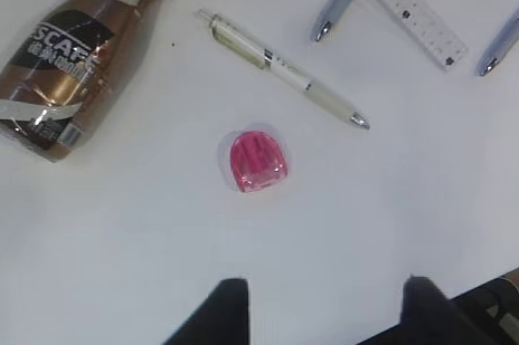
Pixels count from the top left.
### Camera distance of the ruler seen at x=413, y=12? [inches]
16.8

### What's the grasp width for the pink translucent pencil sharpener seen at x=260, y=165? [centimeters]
3.7

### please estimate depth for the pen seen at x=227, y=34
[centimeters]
39.8

